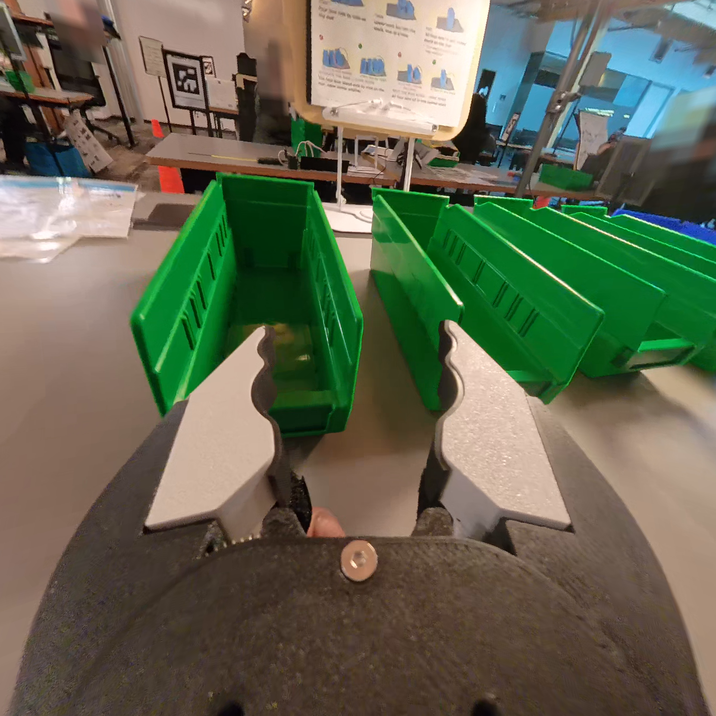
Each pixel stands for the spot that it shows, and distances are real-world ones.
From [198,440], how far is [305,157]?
1.799m

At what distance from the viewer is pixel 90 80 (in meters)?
4.144

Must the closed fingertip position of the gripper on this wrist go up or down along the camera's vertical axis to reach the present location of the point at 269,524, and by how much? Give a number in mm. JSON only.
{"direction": "down", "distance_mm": 49}

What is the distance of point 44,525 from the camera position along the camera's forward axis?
0.156m

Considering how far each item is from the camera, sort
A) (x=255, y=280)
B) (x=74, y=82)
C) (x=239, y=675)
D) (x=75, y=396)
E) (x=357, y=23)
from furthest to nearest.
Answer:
(x=74, y=82)
(x=357, y=23)
(x=255, y=280)
(x=75, y=396)
(x=239, y=675)

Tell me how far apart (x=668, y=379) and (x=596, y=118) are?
320.0 centimetres

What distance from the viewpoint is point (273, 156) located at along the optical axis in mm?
1693

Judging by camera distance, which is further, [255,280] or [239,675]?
[255,280]

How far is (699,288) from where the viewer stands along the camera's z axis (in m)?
0.289

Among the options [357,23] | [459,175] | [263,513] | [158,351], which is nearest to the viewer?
[263,513]

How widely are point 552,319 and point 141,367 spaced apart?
325 mm

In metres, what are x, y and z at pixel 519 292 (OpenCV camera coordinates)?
(0.140, -0.057, 0.261)

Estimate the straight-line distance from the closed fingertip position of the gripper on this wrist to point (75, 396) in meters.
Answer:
0.216

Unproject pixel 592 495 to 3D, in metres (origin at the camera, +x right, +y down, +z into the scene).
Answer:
(0.050, 0.029, 0.064)

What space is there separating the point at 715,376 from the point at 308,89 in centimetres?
69.2

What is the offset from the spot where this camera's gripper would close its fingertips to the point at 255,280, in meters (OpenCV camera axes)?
(-0.125, -0.079, 0.214)

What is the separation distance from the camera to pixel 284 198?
0.352m

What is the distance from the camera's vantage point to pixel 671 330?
0.308m

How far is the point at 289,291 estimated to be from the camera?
0.358m

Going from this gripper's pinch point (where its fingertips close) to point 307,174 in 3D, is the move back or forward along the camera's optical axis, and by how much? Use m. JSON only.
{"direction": "forward", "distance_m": 1.367}

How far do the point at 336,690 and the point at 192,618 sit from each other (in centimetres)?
2.3

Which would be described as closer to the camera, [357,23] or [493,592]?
[493,592]

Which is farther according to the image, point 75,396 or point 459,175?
point 459,175

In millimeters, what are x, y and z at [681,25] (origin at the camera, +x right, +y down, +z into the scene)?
(4876, -5005, 4527)

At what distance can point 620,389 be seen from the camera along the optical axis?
0.996ft

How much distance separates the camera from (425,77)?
52.7 centimetres

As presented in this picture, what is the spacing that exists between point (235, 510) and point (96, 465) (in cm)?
18.1
